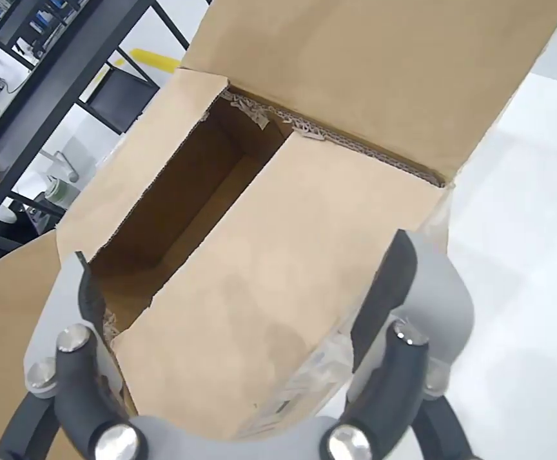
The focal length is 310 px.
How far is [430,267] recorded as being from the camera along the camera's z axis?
89 mm

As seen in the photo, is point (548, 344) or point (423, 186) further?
point (548, 344)

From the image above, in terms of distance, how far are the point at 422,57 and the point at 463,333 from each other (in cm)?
17.3

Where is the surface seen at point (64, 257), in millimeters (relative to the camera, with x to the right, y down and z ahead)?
(-208, 28, 288)

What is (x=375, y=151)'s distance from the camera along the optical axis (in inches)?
7.76

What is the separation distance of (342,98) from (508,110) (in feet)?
0.768

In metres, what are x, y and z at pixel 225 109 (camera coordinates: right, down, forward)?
(-0.055, -0.122, 0.313)

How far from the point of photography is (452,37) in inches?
7.16

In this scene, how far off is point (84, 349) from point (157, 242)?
324 millimetres

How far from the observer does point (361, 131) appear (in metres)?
0.199

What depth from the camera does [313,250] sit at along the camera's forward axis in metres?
0.191

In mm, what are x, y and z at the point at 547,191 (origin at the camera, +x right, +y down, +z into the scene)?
(245, -34, 291)

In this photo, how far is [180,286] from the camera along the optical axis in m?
0.218

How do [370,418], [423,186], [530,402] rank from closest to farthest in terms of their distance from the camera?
[370,418] < [423,186] < [530,402]

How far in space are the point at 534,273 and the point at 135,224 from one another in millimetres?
390

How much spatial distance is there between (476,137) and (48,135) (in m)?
0.749

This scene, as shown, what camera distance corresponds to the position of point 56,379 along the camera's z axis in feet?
0.227

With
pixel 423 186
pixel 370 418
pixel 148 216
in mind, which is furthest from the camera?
pixel 148 216

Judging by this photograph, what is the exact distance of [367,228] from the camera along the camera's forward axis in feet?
0.597

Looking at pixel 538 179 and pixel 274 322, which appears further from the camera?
pixel 538 179

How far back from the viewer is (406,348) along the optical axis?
75 mm

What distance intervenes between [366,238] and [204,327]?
0.379 ft

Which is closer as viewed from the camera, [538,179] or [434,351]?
[434,351]
